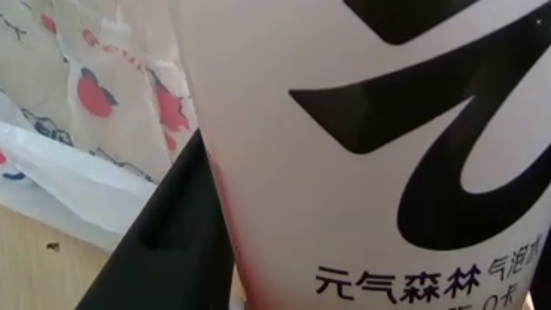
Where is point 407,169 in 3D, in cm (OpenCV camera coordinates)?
(1.7, 0.2, 6.3)

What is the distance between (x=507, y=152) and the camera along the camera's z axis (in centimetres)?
6.2

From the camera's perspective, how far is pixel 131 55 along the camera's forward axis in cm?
34.7

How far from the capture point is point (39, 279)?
19.6 centimetres

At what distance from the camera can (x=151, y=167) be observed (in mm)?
292

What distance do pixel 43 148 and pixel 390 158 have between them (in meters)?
0.164

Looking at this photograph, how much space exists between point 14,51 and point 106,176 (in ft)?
0.315

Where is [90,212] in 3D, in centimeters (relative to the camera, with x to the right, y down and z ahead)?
(-7.4, 2.3, 21.0)

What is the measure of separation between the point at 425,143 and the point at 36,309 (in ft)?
0.570

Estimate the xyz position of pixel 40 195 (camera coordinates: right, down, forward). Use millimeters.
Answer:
(-92, 16, 207)

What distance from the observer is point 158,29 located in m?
0.396

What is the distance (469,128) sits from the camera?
0.060 m

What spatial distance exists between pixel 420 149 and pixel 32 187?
18.2 centimetres

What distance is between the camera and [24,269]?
0.635 feet

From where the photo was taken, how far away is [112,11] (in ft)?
1.183

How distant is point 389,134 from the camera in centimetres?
6.1
